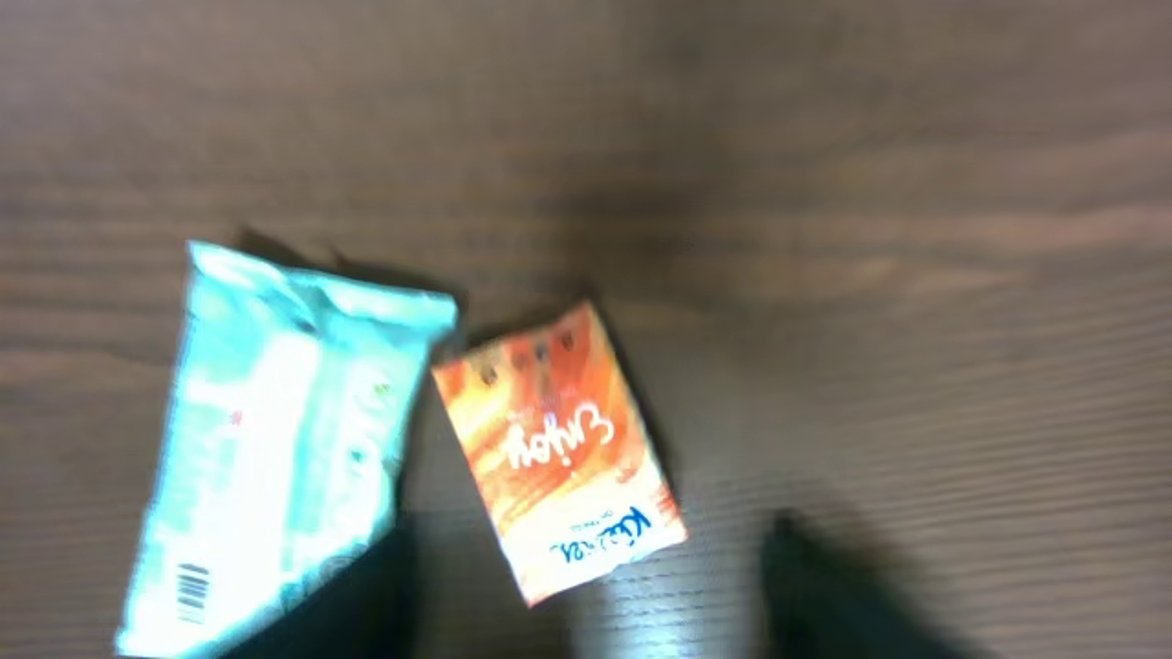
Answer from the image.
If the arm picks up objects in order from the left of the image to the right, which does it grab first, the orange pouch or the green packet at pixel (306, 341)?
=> The green packet
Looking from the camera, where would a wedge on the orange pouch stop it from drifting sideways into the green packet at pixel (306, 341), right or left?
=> Left
